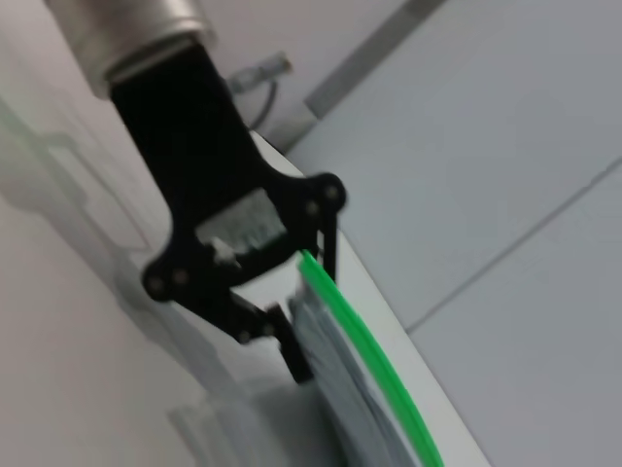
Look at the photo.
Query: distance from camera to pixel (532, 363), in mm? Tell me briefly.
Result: About 567 millimetres.
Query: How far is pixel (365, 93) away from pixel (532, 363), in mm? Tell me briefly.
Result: Around 394 millimetres.
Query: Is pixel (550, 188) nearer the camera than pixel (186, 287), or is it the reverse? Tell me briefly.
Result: Should be pixel (186, 287).
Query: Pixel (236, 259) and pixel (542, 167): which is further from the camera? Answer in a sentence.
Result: I'd go with pixel (542, 167).
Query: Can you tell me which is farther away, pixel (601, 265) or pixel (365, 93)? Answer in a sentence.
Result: My answer is pixel (365, 93).
